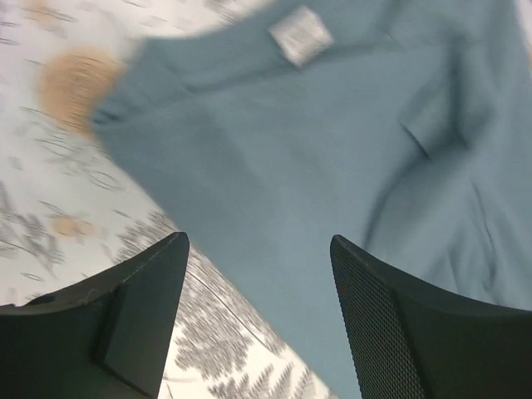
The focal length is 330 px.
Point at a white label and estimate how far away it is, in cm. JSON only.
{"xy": [302, 35], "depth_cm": 19.5}
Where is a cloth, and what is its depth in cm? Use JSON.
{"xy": [391, 145], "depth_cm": 23.2}
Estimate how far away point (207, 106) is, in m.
0.194
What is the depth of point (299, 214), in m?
0.229
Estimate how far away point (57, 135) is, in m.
0.178
